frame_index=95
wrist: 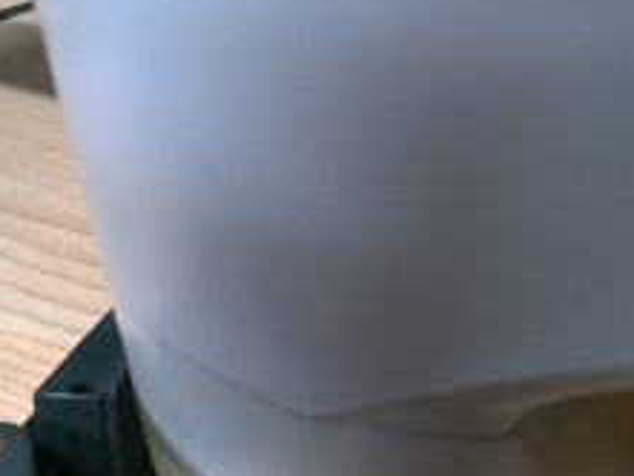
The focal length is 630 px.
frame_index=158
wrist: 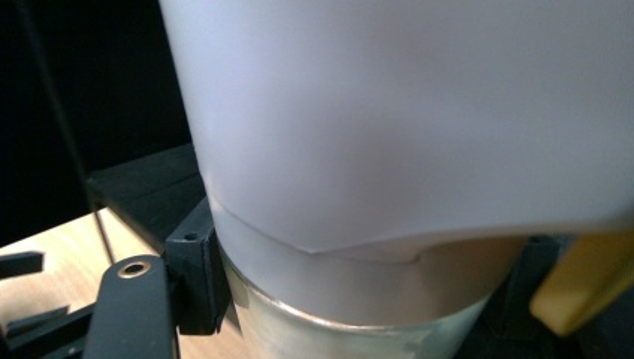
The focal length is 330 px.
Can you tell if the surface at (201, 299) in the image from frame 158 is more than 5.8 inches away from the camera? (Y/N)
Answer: N
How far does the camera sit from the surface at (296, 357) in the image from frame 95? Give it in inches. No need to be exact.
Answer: About 2 inches
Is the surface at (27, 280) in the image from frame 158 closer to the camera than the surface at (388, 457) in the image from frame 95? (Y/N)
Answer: N
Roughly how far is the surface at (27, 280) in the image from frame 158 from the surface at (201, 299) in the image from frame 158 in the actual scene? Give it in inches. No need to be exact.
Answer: About 17 inches
